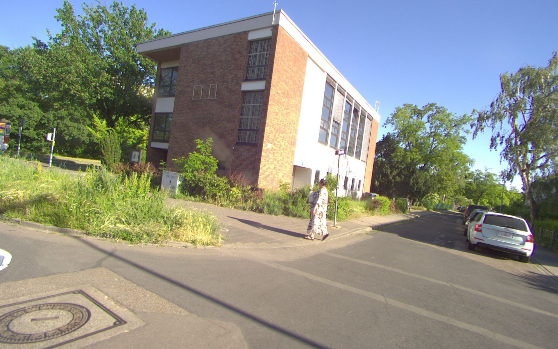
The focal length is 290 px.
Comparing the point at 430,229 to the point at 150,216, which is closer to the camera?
the point at 150,216

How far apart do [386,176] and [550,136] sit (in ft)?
86.9

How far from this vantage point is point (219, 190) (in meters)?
12.2

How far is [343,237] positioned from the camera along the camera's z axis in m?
9.38

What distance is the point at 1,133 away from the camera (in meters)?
39.5

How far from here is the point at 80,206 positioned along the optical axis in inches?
231

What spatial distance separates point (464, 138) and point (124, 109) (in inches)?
2097

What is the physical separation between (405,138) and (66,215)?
4611 centimetres

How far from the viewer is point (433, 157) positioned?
43.6 meters

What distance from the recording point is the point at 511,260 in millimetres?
9878

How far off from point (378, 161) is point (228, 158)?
34842 mm

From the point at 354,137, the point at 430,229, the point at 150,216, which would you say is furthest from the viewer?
the point at 354,137

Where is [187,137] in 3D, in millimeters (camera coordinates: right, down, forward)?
(-6192, -2884, 19108)

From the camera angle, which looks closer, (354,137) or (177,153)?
(177,153)

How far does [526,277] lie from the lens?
7.45m

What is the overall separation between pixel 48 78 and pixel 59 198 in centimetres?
2259

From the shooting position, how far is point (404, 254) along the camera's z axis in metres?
7.80

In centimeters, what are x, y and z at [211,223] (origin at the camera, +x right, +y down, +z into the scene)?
(-153, 88, 640)

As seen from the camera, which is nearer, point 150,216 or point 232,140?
point 150,216

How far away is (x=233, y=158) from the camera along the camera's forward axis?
16891mm

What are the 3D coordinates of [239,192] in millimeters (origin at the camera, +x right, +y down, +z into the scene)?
(-1715, 426, 12098)

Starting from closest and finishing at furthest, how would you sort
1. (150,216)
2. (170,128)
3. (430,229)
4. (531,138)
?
(150,216)
(430,229)
(531,138)
(170,128)

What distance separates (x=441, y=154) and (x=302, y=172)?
39217 millimetres
